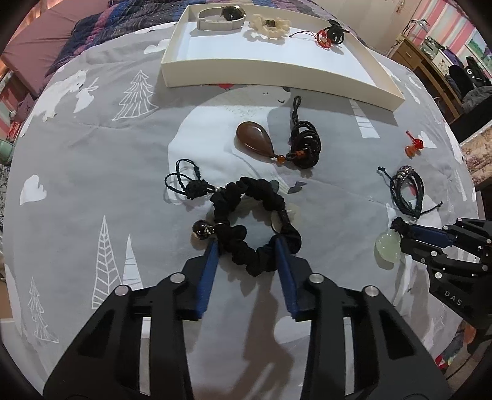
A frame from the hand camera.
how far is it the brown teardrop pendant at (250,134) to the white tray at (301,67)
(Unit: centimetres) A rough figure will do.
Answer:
Around 9 cm, point to point.
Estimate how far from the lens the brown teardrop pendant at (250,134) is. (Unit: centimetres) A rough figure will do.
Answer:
The brown teardrop pendant at (250,134) sits about 15 cm away.
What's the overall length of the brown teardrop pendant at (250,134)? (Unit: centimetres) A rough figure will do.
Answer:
Looks like 3 cm.
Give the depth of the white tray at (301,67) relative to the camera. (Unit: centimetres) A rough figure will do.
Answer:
The camera is 15 cm from the white tray at (301,67).
